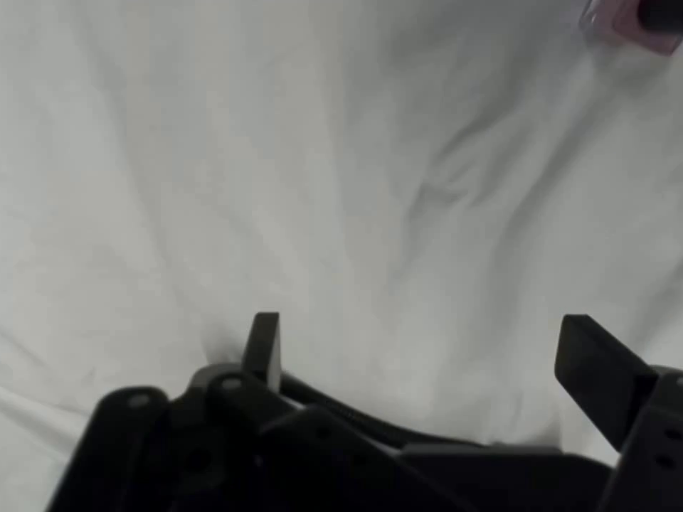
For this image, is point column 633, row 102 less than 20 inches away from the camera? Yes
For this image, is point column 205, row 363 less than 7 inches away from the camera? No
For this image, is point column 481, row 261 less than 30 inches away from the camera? Yes
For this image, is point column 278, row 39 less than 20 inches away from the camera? Yes
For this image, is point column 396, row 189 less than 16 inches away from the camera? Yes
